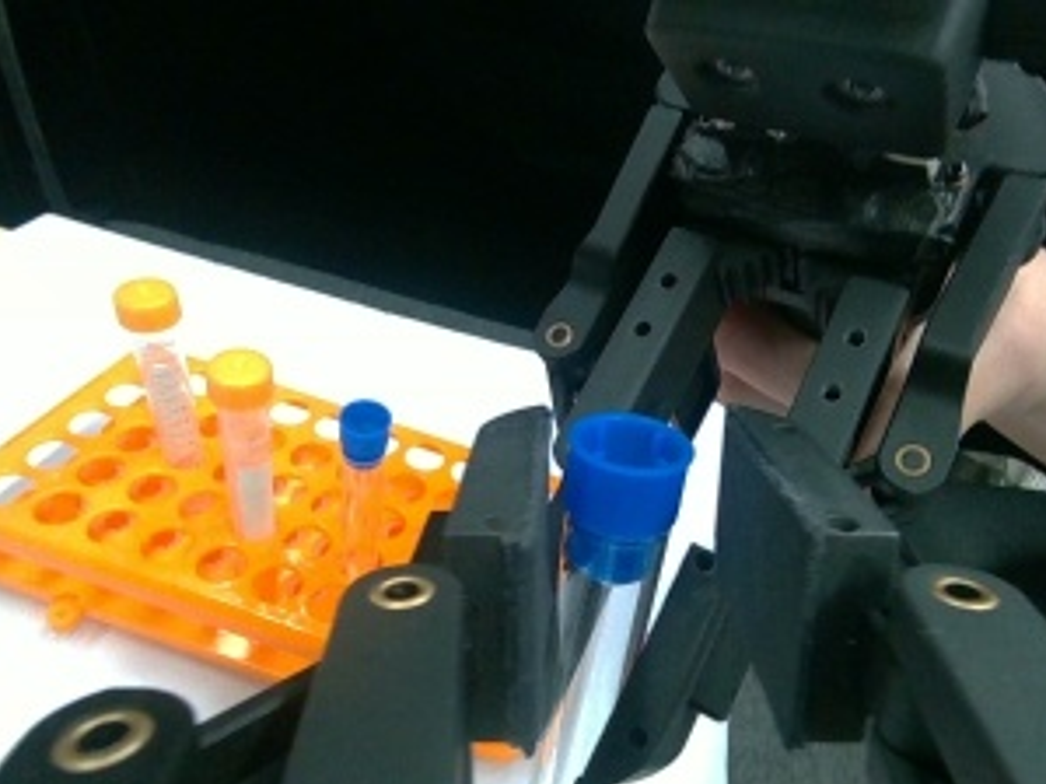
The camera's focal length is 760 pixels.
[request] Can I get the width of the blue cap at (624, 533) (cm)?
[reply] 1.7 cm
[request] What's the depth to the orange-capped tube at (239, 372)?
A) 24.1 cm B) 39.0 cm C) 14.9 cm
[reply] A) 24.1 cm
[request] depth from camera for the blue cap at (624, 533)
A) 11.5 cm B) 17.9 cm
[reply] A) 11.5 cm
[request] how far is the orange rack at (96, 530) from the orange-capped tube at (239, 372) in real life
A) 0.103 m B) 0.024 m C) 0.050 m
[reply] A) 0.103 m
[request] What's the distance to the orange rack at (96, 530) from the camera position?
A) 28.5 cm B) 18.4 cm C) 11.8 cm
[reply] A) 28.5 cm
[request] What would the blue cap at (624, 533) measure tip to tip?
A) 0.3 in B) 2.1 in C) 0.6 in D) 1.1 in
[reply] D) 1.1 in
